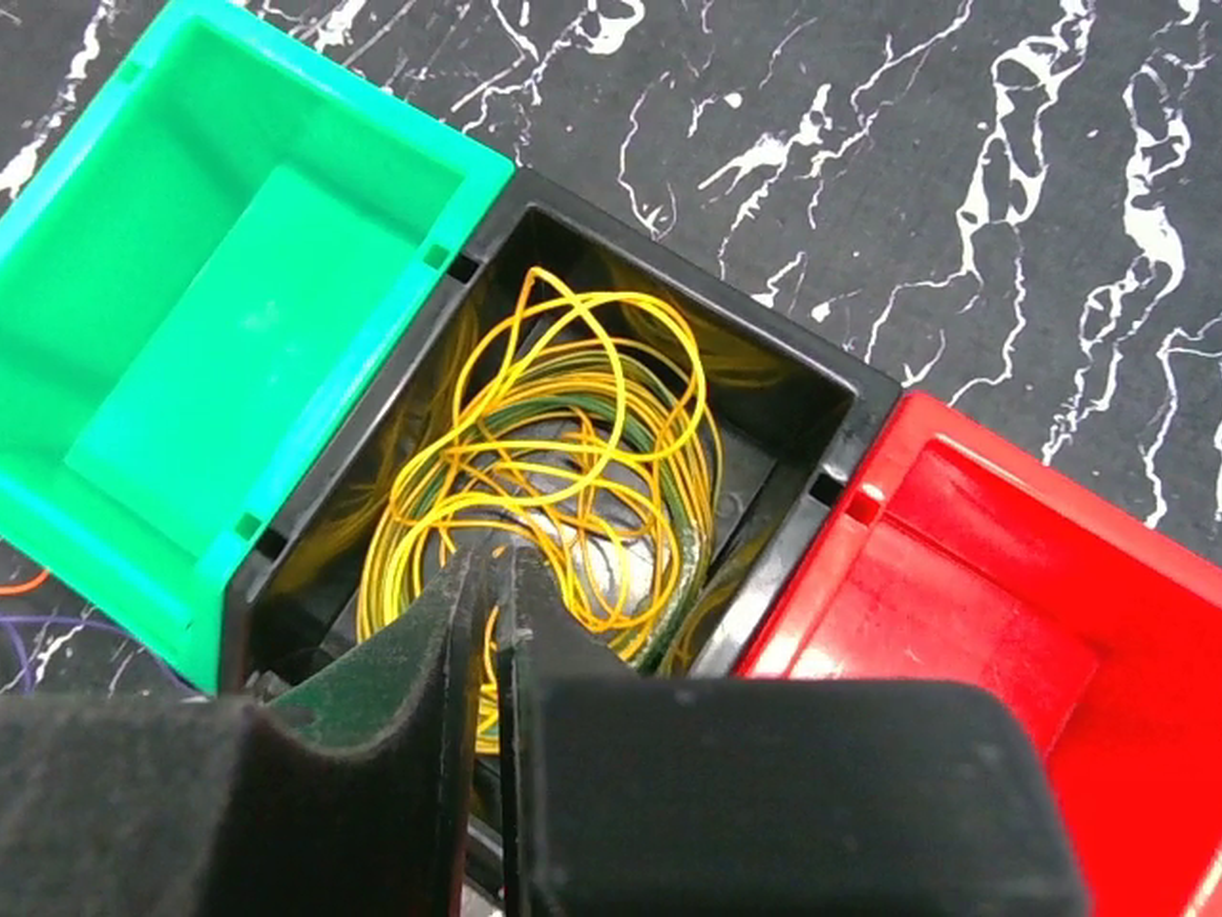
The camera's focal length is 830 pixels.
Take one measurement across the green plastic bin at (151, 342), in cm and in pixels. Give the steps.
Real size: about 18.1 cm
Opposite edges: (35, 559), (324, 57)
Size in pixels = sqrt((324 - 35)^2 + (559 - 57)^2) = 579 px
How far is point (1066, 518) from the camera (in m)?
0.202
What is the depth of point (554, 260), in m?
0.242
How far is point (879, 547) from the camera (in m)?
0.276
